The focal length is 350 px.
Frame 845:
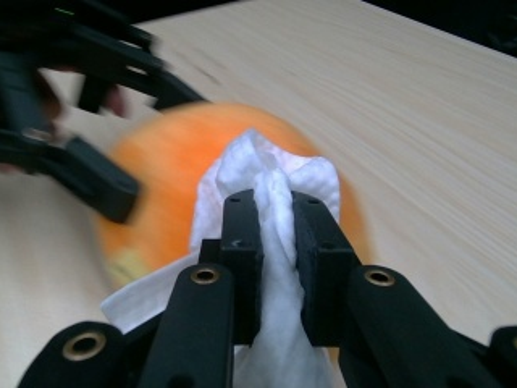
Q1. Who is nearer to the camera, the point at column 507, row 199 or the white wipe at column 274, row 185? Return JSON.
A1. {"result": "white wipe at column 274, row 185"}

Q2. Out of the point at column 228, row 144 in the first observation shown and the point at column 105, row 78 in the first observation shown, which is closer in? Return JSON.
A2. {"result": "point at column 228, row 144 in the first observation shown"}

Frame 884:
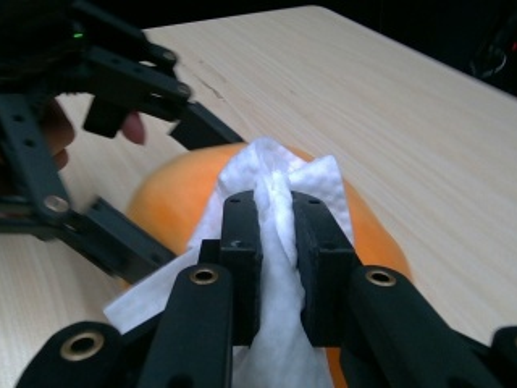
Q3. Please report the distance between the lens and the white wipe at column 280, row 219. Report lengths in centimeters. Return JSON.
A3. {"result_cm": 9.4}

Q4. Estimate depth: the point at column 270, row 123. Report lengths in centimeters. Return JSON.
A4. {"result_cm": 35.2}

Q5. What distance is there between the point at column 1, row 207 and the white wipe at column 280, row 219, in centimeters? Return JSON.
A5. {"result_cm": 8.6}

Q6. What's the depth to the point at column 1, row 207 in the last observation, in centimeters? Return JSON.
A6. {"result_cm": 10.4}

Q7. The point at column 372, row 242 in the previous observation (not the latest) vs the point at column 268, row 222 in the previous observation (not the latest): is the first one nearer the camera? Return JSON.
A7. {"result": false}

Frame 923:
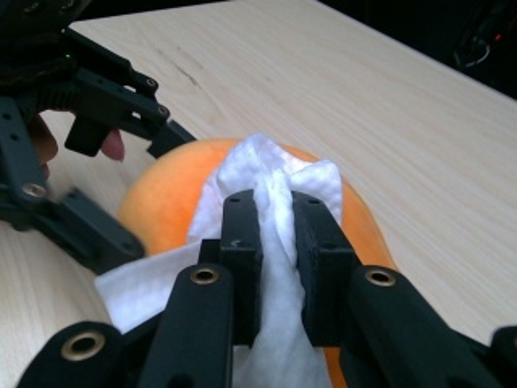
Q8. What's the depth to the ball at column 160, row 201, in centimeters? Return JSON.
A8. {"result_cm": 12.4}

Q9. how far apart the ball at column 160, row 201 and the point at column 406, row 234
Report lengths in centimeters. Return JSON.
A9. {"result_cm": 20.5}

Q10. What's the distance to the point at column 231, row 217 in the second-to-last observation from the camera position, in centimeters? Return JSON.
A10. {"result_cm": 8.5}

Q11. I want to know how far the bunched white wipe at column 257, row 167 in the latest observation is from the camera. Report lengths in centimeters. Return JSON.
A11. {"result_cm": 11.4}

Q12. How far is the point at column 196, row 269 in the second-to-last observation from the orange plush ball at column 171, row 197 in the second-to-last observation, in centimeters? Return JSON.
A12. {"result_cm": 6.4}

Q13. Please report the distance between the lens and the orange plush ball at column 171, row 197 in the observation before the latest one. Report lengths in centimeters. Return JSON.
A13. {"result_cm": 12.9}

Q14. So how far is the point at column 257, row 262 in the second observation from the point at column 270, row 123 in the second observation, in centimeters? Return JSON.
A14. {"result_cm": 29.1}

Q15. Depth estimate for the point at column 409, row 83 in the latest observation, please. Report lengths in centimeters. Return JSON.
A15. {"result_cm": 44.7}

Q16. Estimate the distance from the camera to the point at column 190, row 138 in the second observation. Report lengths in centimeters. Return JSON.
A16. {"result_cm": 18.0}

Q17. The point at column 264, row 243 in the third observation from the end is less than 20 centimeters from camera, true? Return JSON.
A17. {"result": true}

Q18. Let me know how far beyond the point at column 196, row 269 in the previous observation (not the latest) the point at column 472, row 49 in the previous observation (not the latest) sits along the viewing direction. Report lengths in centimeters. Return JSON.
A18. {"result_cm": 145.5}

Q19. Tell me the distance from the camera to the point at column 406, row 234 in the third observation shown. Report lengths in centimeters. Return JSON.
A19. {"result_cm": 26.8}

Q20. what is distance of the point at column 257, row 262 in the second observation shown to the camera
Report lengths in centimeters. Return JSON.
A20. {"result_cm": 7.4}

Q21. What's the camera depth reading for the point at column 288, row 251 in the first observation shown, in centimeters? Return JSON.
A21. {"result_cm": 8.8}

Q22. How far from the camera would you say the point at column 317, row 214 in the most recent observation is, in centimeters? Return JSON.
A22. {"result_cm": 8.9}

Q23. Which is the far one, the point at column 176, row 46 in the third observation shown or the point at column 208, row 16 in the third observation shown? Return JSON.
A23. {"result": "point at column 208, row 16 in the third observation shown"}

